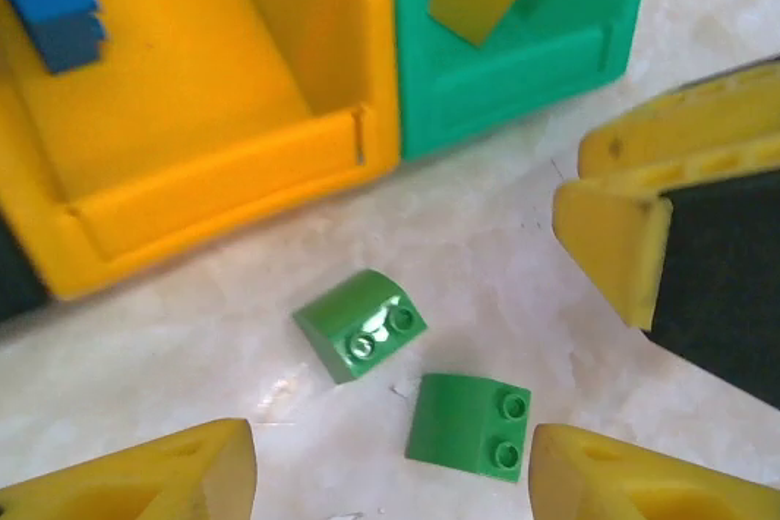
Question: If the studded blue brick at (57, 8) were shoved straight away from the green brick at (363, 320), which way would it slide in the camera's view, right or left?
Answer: Left

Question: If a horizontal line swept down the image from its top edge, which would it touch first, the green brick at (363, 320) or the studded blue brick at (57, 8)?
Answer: The studded blue brick

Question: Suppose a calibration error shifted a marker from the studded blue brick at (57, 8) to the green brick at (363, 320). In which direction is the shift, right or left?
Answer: Right

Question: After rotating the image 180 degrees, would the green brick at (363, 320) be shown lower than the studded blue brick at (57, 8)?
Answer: No

